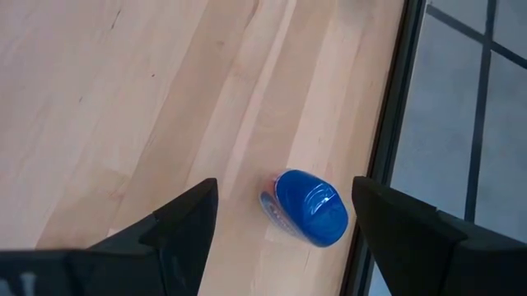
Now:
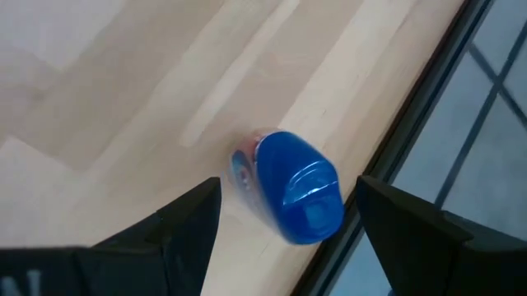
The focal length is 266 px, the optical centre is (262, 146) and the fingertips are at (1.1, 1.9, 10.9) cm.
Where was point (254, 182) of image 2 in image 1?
[281, 210]
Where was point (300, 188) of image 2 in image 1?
[312, 205]
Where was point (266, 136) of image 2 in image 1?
[280, 176]
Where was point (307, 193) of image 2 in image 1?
[318, 206]
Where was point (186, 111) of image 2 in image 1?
[218, 173]
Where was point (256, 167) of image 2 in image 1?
[278, 199]
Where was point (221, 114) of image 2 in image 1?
[243, 168]
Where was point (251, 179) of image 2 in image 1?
[278, 209]
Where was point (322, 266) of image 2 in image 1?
[356, 263]
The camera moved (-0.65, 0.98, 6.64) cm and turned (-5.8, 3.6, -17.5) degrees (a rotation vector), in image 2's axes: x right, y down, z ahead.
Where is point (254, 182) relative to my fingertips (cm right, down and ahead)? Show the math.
In image 1: (281, 210)
Lens distortion: small
With the camera's turn undone = (281, 210) rotated by (5.8, -3.6, 17.5) degrees = (249, 183)
Shift in x = 249 - 254 = -5 px, too small to triangulate
Depth by eye: about 16.0 cm
Right of the camera = (x - centre x) * depth / focal length = (254 - 262) * 16.0 / 266 = -0.5 cm
Down from the camera = (y - centre y) * depth / focal length = (182 - 146) * 16.0 / 266 = 2.2 cm
From the fingertips = (right, down, depth) - fingertips = (-0.5, 2.2, 16.0) - (1.1, 1.9, 10.9) = (-1.6, 0.3, 5.1) cm
Would closing now pinch that exact spot? no
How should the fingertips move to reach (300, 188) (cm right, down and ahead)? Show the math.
In image 1: (312, 205)
Lens distortion: small
With the camera's turn undone = (312, 205) rotated by (5.8, -3.6, 17.5) degrees = (279, 187)
Shift in x = 279 - 300 = -21 px
Pixels from centre = 279 - 262 = 17 px
Depth = (focal length * move right - pixels from centre * move ahead) / shift = (266 * (-0.65) - 17 * 6.64) / (-21) = (-172.9 - 112.88) / (-21) = -285.78 / (-21) = 13.6 cm
Right of the camera = (x - centre x) * depth / focal length = (300 - 262) * 13.6 / 266 = 1.9 cm
Down from the camera = (y - centre y) * depth / focal length = (188 - 146) * 13.6 / 266 = 2.1 cm
From the fingertips = (right, down, depth) - fingertips = (1.9, 2.1, 13.6) - (1.1, 1.9, 10.9) = (0.8, 0.2, 2.7) cm
Would closing now pinch that exact spot? no
